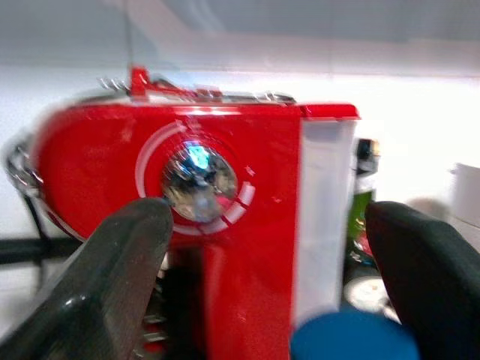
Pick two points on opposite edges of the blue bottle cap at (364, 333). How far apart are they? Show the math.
Real size ≈ 2.8 cm
Edge pixels: (294, 333), (409, 333)
Apparent size = 409 − 294 = 115 px
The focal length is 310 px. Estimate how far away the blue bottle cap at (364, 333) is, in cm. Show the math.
Depth = focal length × real size / apparent size = 310 × 2.8 / 115 = 7.5 cm
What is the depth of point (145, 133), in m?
0.190
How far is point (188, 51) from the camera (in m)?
0.400
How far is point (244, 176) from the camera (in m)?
0.208
